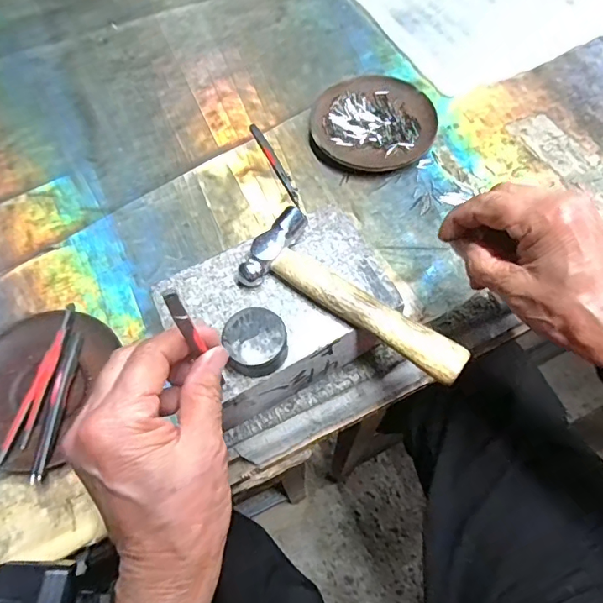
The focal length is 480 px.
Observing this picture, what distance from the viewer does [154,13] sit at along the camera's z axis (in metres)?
0.55

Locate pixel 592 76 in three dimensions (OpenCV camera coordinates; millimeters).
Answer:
(296, -229, 486)

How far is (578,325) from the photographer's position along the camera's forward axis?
24.1 centimetres

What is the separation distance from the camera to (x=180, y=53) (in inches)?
20.29

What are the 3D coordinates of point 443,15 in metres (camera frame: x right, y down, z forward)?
(0.158, -0.319, 0.532)

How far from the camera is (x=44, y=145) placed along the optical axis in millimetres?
459

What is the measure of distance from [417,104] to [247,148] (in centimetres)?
16.8

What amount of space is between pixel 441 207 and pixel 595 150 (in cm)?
16.2

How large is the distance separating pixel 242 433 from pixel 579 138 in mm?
406

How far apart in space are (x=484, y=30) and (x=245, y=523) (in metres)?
0.56

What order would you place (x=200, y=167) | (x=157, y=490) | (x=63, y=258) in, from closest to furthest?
(x=157, y=490), (x=63, y=258), (x=200, y=167)

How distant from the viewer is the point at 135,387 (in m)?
0.21

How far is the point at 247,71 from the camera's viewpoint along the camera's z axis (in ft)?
1.63

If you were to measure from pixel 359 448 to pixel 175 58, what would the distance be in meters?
0.51

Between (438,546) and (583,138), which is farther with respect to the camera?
(583,138)

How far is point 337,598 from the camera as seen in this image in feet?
2.48

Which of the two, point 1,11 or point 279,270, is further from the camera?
point 1,11

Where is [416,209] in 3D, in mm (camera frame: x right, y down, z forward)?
(100, -80, 416)

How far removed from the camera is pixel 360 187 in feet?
1.41

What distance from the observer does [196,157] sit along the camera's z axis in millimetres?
451

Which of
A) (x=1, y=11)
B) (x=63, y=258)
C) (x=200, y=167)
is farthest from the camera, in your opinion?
(x=1, y=11)

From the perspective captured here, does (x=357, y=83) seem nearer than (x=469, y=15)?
Yes

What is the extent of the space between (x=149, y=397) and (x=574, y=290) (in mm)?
210
